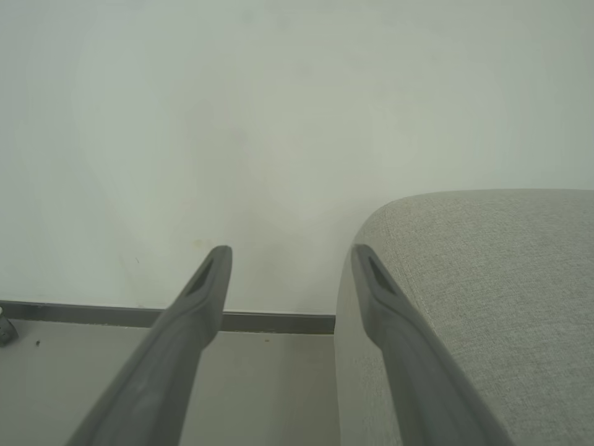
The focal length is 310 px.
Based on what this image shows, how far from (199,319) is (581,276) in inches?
9.43

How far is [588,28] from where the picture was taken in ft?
1.06

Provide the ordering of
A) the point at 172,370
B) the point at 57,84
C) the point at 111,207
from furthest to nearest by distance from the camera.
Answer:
the point at 111,207 > the point at 57,84 > the point at 172,370

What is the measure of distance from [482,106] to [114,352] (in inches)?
28.31

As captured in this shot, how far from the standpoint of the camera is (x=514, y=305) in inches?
7.13

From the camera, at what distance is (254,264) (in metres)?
0.52

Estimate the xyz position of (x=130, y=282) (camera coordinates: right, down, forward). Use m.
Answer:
(-0.311, 0.111, 0.566)

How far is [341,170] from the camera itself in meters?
0.43

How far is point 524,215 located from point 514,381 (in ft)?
0.60

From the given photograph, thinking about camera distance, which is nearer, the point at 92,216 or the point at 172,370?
the point at 172,370

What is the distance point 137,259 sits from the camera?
0.54 m

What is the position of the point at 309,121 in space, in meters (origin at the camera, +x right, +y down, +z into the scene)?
(0.017, -0.131, 0.406)

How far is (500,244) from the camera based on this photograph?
0.768 feet

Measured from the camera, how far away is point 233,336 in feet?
1.94

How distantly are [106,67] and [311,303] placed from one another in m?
0.47

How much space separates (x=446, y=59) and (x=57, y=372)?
0.78 metres

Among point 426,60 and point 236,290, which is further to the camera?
point 236,290

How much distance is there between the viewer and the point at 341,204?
1.490 ft

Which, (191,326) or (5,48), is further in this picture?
(5,48)

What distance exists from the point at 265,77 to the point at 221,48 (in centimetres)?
6.1

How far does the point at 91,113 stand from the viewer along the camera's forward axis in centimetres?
43.0

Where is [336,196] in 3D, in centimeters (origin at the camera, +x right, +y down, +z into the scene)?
(5.8, -3.9, 44.9)

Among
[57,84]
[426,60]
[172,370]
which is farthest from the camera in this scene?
[57,84]
